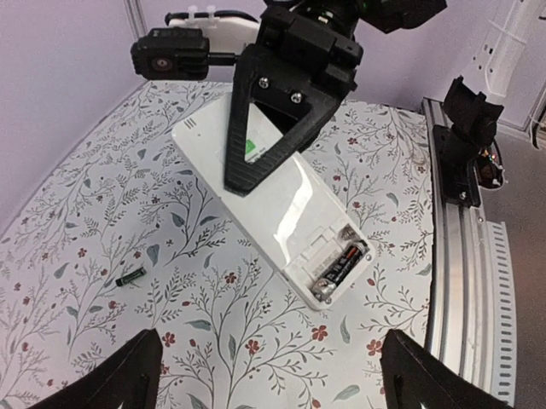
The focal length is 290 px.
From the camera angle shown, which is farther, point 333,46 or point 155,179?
point 155,179

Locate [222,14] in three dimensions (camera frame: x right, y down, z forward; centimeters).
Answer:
(-3.2, -12.5, 16.6)

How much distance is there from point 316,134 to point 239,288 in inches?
8.68

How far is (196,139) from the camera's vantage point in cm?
15.9

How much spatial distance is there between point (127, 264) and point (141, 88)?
54.3 cm

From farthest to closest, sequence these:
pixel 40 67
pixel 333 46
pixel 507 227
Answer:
pixel 40 67 > pixel 507 227 > pixel 333 46

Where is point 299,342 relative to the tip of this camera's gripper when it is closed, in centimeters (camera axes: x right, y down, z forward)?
(3.1, 9.9, 19.3)

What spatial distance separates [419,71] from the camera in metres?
0.535

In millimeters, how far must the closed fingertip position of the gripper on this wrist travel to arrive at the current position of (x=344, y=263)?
80

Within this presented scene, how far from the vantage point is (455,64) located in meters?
0.494

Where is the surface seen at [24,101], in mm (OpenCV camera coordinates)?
(-490, -196, 413)

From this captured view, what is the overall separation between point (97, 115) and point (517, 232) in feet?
2.948

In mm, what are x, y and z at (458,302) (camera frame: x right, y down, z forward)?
(231, 125, 292)

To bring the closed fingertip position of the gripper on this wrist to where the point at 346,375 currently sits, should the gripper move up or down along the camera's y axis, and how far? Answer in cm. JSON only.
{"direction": "down", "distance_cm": 12.9}

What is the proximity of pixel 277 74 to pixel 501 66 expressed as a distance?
1.059ft

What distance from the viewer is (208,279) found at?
1.116 feet

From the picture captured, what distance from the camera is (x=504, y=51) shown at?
0.250 meters

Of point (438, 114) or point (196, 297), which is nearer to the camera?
point (196, 297)

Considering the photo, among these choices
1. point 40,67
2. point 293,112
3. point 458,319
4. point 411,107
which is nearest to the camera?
point 293,112

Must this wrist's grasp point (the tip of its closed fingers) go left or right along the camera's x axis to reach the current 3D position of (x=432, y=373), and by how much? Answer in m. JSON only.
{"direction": "right", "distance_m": 0.044}

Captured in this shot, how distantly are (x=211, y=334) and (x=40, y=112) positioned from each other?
55.6 centimetres

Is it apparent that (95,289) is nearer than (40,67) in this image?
Yes

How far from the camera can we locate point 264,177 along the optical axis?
0.509 ft

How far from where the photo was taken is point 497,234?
1.126ft

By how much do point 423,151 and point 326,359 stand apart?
38.5 centimetres

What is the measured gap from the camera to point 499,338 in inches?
9.86

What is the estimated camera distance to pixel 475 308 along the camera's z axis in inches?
11.07
